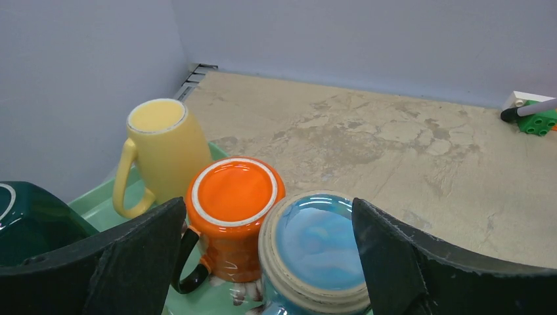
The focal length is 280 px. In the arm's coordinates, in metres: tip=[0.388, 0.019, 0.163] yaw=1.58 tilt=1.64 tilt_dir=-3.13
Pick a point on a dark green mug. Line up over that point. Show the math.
Dark green mug: pixel (41, 224)
Spot straight below the gripper: (269, 235)
Error right in the picture ≈ -0.163 m
Error up in the picture ≈ 0.021 m
Picture right, in the arm's axes = (cos(yaw), sin(yaw)) = (cos(1.58), sin(1.58)) = (-0.009, 1.000)
Picture up, in the arm's axes = (-sin(yaw), cos(yaw)) = (-1.000, -0.009)
Move = error right × picture right + error up × picture up = -0.163 × (-0.009, 1.000) + 0.021 × (-1.000, -0.009) = (-0.020, -0.163) m
Goal = tip + move = (0.388, 0.019) + (-0.020, -0.163) = (0.368, -0.144) m
Length of the move = √((-0.020)² + (-0.163)²) = 0.164 m
Lined up already (within 0.02 m)? 0.164 ≥ 0.02, so no
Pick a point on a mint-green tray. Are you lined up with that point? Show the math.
Mint-green tray: pixel (209, 300)
Spot straight below the gripper: (269, 235)
Error right in the picture ≈ -0.058 m
Error up in the picture ≈ 0.003 m
Picture right, in the arm's axes = (cos(yaw), sin(yaw)) = (cos(1.58), sin(1.58)) = (-0.009, 1.000)
Picture up, in the arm's axes = (-sin(yaw), cos(yaw)) = (-1.000, -0.009)
Move = error right × picture right + error up × picture up = -0.058 × (-0.009, 1.000) + 0.003 × (-1.000, -0.009) = (-0.002, -0.058) m
Goal = tip + move = (0.388, 0.019) + (-0.002, -0.058) = (0.386, -0.039) m
Length of the move = √((-0.002)² + (-0.058)²) = 0.058 m
Lined up (within 0.02 m)? 0.058 ≥ 0.02, so no
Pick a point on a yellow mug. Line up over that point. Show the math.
Yellow mug: pixel (165, 144)
Spot straight below the gripper: (269, 235)
Error right in the picture ≈ -0.098 m
Error up in the picture ≈ 0.104 m
Picture right, in the arm's axes = (cos(yaw), sin(yaw)) = (cos(1.58), sin(1.58)) = (-0.009, 1.000)
Picture up, in the arm's axes = (-sin(yaw), cos(yaw)) = (-1.000, -0.009)
Move = error right × picture right + error up × picture up = -0.098 × (-0.009, 1.000) + 0.104 × (-1.000, -0.009) = (-0.103, -0.099) m
Goal = tip + move = (0.388, 0.019) + (-0.103, -0.099) = (0.285, -0.080) m
Length of the move = √((-0.103)² + (-0.099)²) = 0.143 m
Lined up already (within 0.02 m)? 0.143 ≥ 0.02, so no
